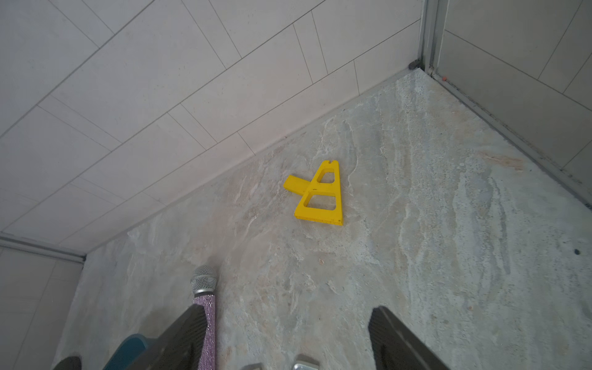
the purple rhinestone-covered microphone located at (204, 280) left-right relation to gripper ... left
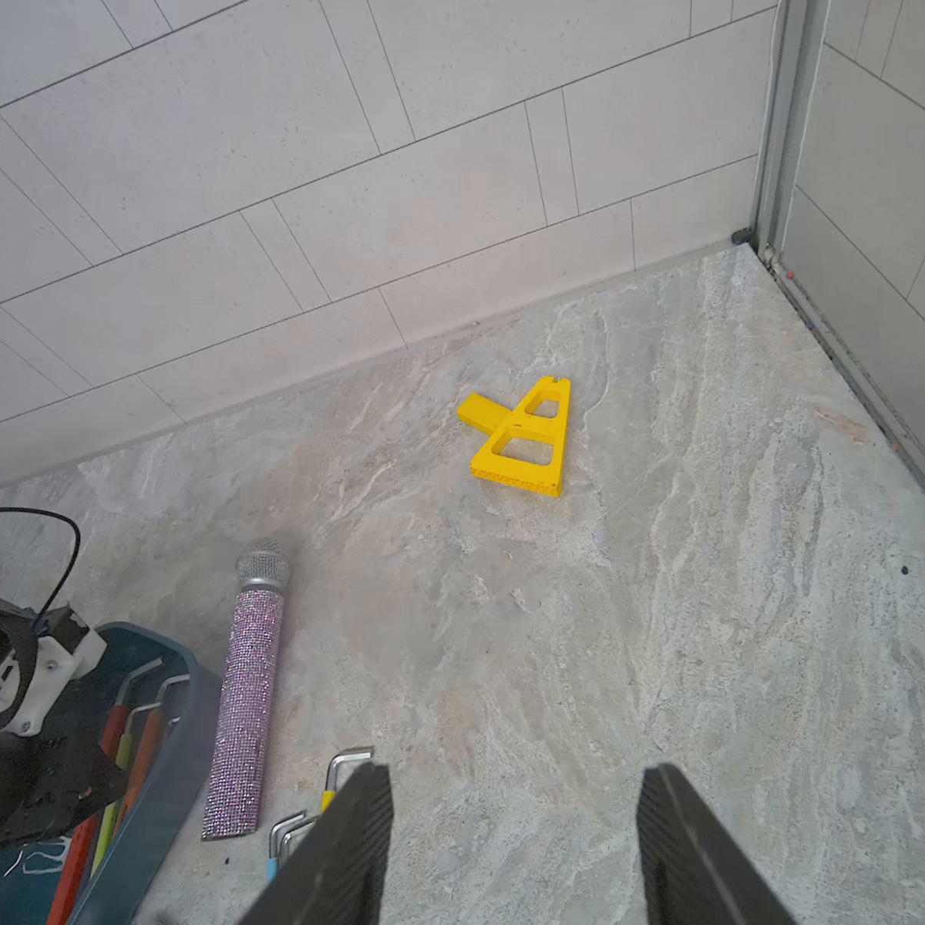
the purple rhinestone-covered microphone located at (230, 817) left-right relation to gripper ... left
